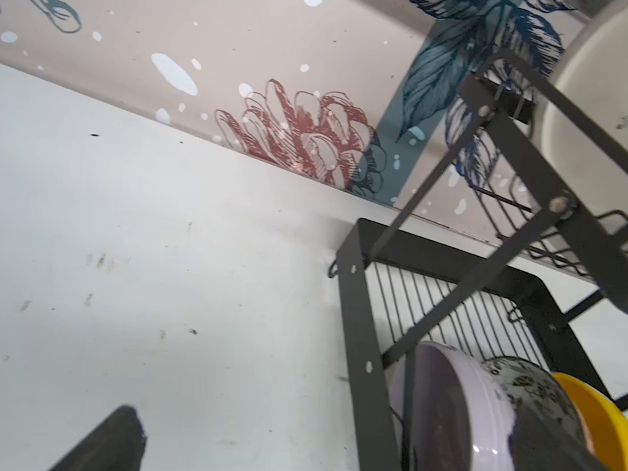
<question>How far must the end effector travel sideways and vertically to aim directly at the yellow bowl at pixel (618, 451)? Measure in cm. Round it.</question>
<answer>right by 22 / down by 20</answer>
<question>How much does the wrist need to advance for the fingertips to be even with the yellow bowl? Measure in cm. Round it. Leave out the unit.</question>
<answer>12</answer>
